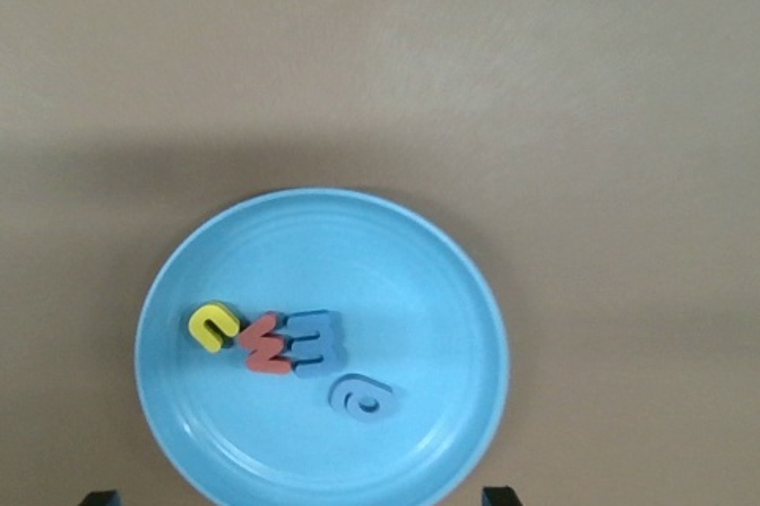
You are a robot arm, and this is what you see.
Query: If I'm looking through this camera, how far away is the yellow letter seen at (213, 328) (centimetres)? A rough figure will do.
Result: 34 centimetres.
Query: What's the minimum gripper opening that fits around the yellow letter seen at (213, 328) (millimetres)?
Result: Probably around 25 millimetres.
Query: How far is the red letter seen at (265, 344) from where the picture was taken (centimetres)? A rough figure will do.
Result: Around 33 centimetres.
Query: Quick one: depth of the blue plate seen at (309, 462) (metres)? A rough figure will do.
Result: The camera is 0.35 metres from the blue plate seen at (309, 462).
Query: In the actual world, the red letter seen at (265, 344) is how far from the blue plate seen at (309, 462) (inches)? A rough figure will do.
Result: My estimate is 3 inches.
